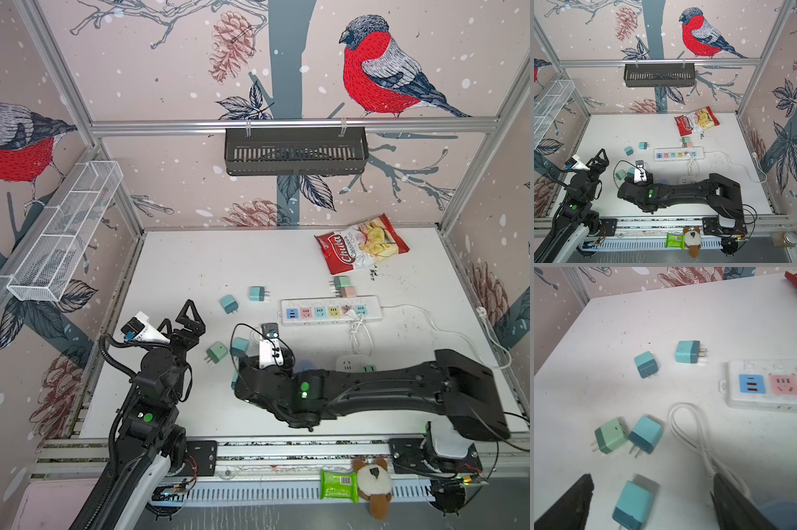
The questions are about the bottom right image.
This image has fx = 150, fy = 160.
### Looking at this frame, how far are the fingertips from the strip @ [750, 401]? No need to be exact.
20 cm

